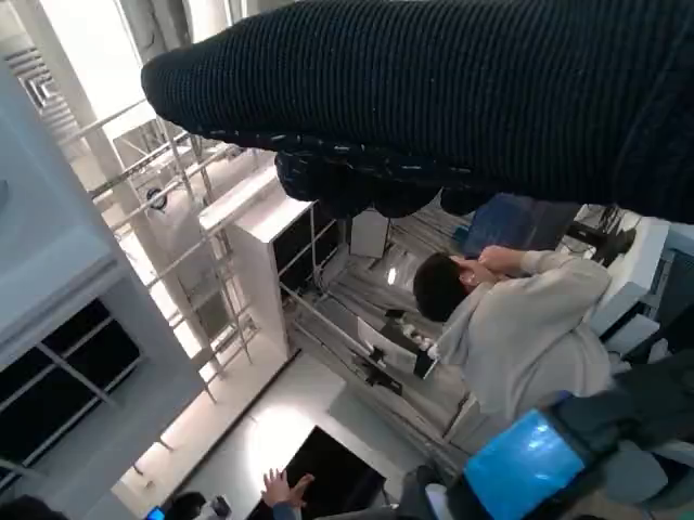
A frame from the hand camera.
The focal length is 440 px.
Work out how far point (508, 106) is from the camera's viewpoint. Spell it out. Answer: Six centimetres
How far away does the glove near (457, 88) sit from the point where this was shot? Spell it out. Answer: Six centimetres
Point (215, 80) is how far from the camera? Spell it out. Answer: Eight centimetres
